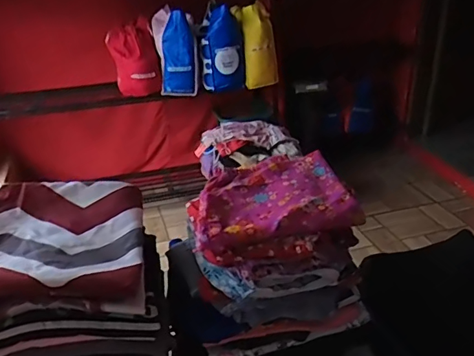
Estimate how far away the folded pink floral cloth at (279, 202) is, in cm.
61.6
